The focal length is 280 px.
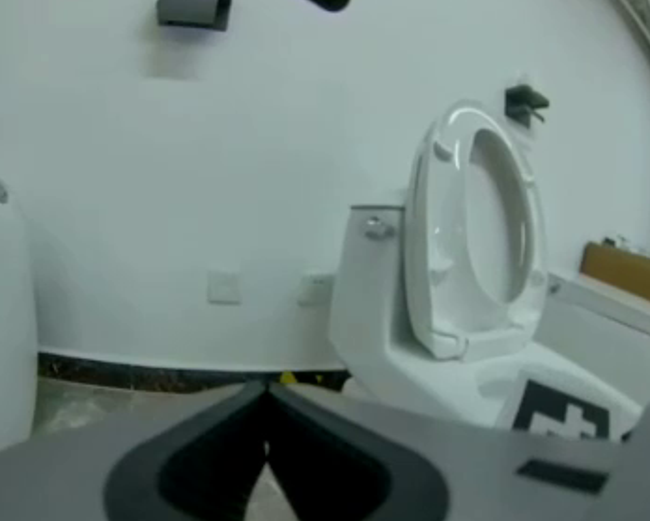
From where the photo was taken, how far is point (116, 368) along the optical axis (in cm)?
58.8

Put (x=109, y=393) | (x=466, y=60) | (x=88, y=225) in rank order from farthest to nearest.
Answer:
(x=466, y=60)
(x=109, y=393)
(x=88, y=225)

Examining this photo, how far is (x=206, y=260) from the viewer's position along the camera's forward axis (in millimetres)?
634

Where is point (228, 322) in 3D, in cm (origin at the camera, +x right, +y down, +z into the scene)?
(-24.5, 16.2, 68.5)

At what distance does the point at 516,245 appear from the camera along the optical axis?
53.0cm

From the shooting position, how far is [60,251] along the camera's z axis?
19.23 inches

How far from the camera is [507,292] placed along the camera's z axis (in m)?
0.520

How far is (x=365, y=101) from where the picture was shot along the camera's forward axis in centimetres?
70.6

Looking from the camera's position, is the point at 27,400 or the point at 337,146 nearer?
the point at 27,400

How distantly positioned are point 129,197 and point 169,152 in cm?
14.1

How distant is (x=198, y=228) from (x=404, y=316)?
1.581 feet

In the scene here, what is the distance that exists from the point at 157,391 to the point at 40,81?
88.9 cm

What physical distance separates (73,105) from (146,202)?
31.1 centimetres

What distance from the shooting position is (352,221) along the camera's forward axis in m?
0.561

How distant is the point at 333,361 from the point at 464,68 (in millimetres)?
1027

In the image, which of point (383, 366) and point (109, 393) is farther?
point (109, 393)

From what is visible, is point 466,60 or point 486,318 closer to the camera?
point 486,318

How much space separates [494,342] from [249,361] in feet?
1.907

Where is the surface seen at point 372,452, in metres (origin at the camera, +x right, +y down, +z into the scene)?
(0.014, 0.050, 0.066)

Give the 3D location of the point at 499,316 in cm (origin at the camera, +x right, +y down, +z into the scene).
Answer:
(30.2, 9.3, 46.3)

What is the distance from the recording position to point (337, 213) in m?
0.732

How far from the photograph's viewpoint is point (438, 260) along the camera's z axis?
40.3 cm

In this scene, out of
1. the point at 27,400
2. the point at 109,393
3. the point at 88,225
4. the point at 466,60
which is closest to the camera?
the point at 27,400
